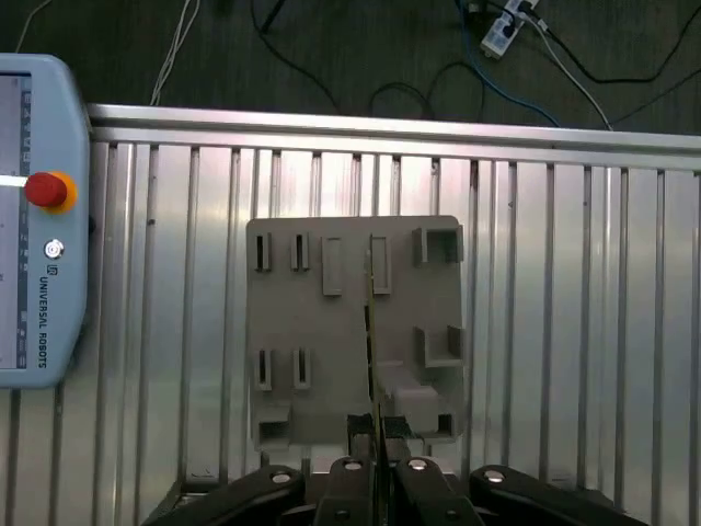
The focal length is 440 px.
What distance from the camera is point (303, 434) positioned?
0.42 metres

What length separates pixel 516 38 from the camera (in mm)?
1312

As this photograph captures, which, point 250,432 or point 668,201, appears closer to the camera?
point 250,432

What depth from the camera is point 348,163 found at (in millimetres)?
433

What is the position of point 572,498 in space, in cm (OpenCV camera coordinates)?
(5.1, 5.2, 9.8)

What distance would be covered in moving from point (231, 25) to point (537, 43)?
36.37 inches

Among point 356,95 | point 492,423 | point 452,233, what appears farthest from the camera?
point 356,95

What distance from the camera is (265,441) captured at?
38.3cm

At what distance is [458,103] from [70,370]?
1.22 m

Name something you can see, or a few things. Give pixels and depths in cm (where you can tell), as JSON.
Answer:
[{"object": "ram", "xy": [369, 330]}, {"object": "tray", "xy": [286, 318], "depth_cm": 41.8}, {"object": "teach pendant", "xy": [38, 219], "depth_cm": 37.7}]

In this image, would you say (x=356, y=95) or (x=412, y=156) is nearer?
(x=412, y=156)

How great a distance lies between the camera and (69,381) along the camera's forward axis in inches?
16.25

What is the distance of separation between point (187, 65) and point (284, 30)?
0.986 ft

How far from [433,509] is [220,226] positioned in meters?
0.38

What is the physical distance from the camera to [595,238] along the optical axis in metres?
0.44

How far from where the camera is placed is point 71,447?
0.41 meters

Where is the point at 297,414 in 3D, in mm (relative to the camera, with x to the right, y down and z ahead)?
(-49, 140, 416)

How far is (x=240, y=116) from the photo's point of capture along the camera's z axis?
428 mm
